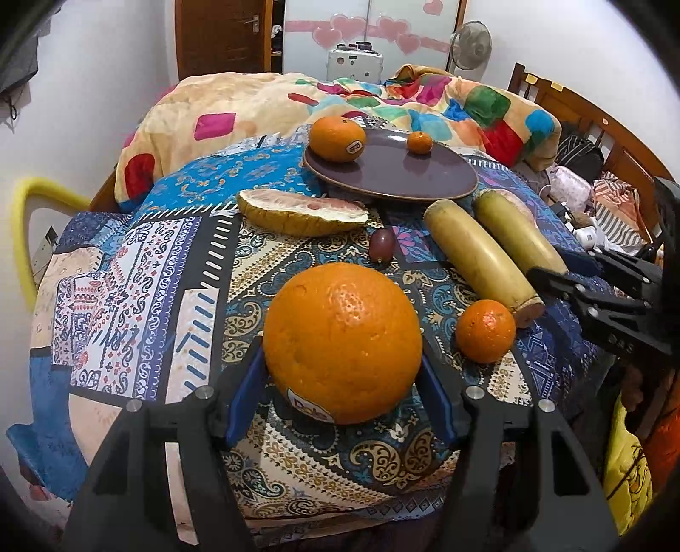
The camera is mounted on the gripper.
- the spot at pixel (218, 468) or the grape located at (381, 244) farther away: The grape located at (381, 244).
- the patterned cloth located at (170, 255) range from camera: 17 centimetres.
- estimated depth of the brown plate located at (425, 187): 25 centimetres.
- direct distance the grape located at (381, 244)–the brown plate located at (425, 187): 11 centimetres.
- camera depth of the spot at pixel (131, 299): 14 centimetres.
